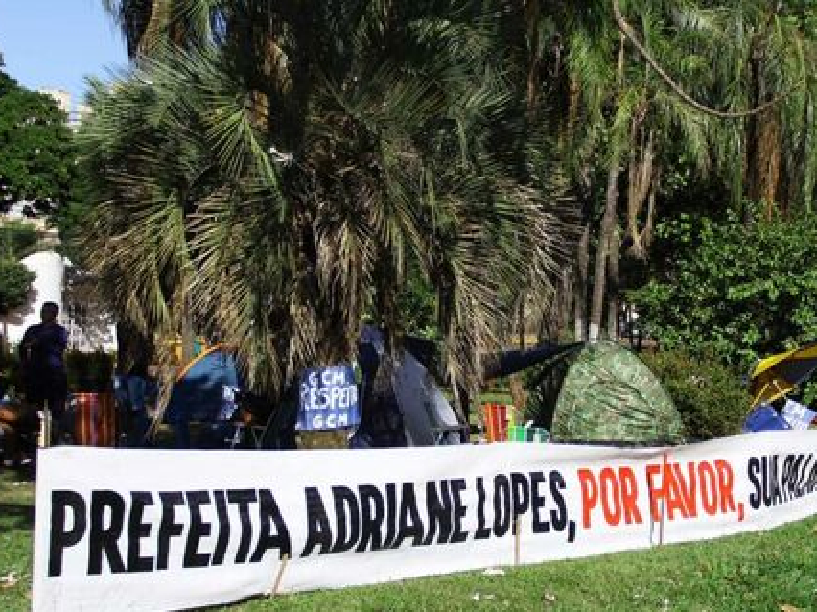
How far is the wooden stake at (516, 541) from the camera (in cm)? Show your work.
Edges: (516, 517), (516, 566)
True span ≈ 33.0 cm
Apparent span = 566 - 517 = 49 px
Focal length ≈ 1170 px
Distance from the camera = focal length · true span / apparent span = 1170 · 33.0 / 49 = 788.0 cm
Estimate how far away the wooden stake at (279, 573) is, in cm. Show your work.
Edges: (287, 553), (272, 597)
True span ≈ 27.5 cm
Apparent span = √((287 - 272)² + (597 - 553)²) = 46 px
Distance from the camera = focal length · true span / apparent span = 1170 · 27.5 / 46 = 699.5 cm
